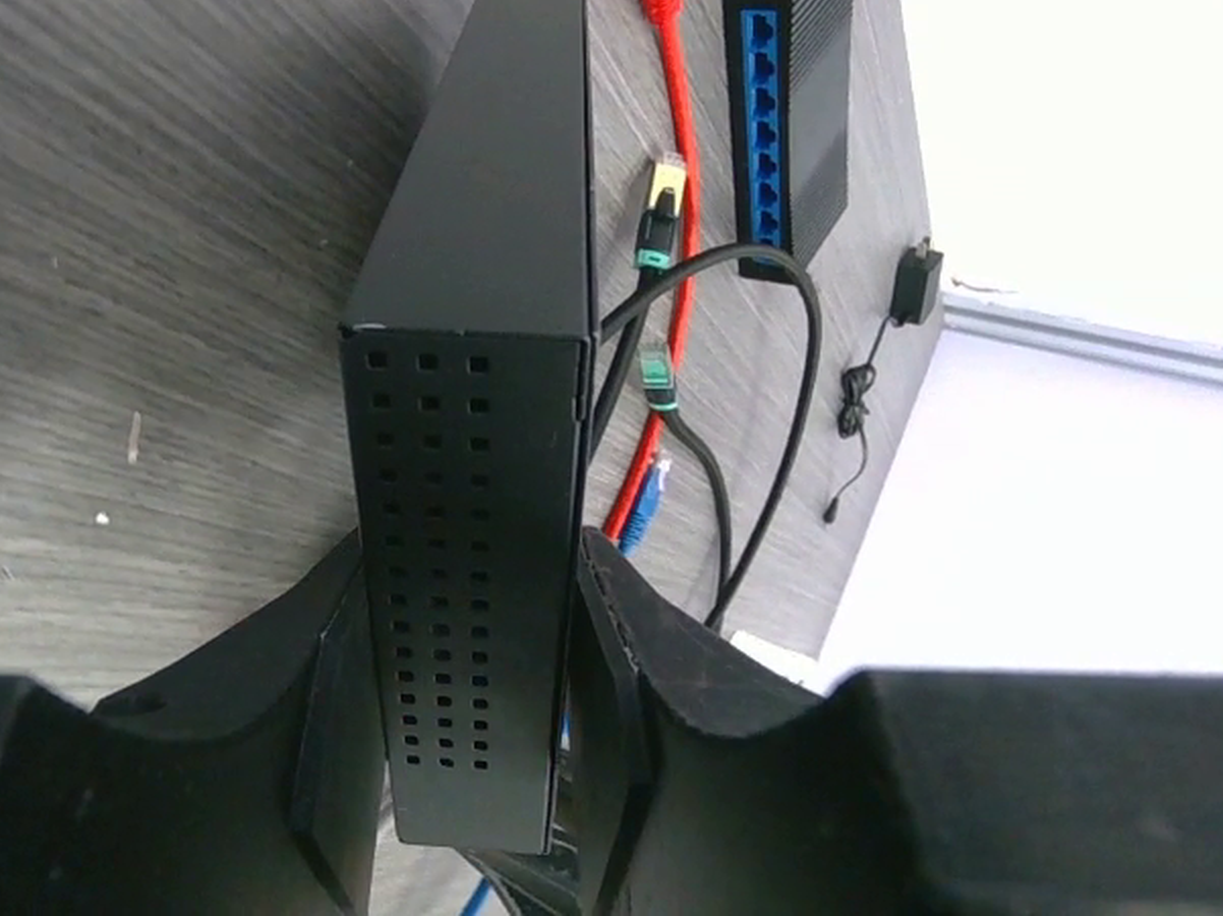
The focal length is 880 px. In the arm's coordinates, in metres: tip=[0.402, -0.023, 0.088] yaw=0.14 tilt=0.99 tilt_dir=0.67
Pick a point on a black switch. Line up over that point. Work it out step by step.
Black switch: pixel (481, 245)
Where the gripper would land: (189, 421)
Error right in the picture ≈ -0.017 m, ignoring height (the point only appears right of the landing spot because of the viewpoint)
Error up in the picture ≈ 0.056 m
Picture right, in the arm's axes = (cos(yaw), sin(yaw)) = (cos(0.14), sin(0.14)) = (0.990, 0.140)
Picture up, in the arm's axes = (-sin(yaw), cos(yaw)) = (-0.140, 0.990)
Move = error right · picture right + error up · picture up = -0.017 · (0.990, 0.140) + 0.056 · (-0.140, 0.990) = (-0.025, 0.053) m
Target = tip + move = (0.402, -0.023) + (-0.025, 0.053) = (0.377, 0.030) m
Distance to move = √((-0.025)² + 0.053²) = 0.059 m
Lined up already (within 0.02 m)? 0.059 ≥ 0.02, so no
